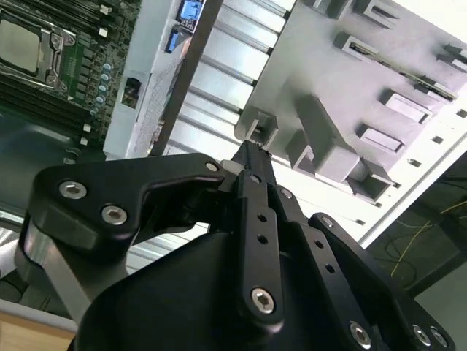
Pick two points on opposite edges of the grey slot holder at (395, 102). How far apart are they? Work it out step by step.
Real size ~ 6.1 cm
Edge pixels: (384, 96), (429, 118)
Size in pixels = sqrt((429 - 384)**2 + (118 - 96)**2) = 50 px
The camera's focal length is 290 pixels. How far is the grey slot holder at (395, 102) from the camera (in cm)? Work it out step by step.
Depth = focal length * real size / size in pixels = 290 * 6.1 / 50 = 35.4 cm
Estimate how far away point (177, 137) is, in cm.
38.5
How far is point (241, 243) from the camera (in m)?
0.078
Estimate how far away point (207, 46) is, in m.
0.324
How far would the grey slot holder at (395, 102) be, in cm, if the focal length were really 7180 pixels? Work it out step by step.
Depth = focal length * real size / size in pixels = 7180 * 6.1 / 50 = 876.0 cm
